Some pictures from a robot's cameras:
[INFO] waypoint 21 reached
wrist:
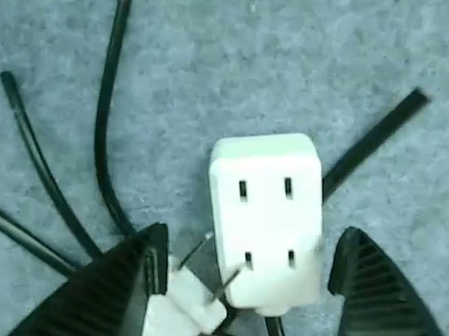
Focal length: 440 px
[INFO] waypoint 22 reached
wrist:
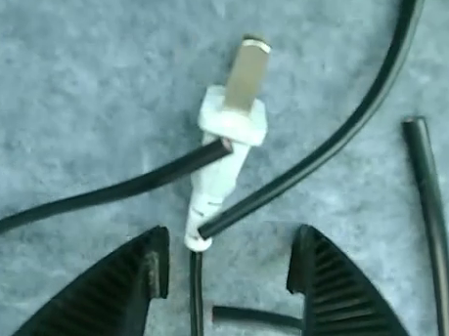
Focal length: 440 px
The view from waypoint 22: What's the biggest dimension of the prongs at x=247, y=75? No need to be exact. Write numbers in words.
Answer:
Two centimetres
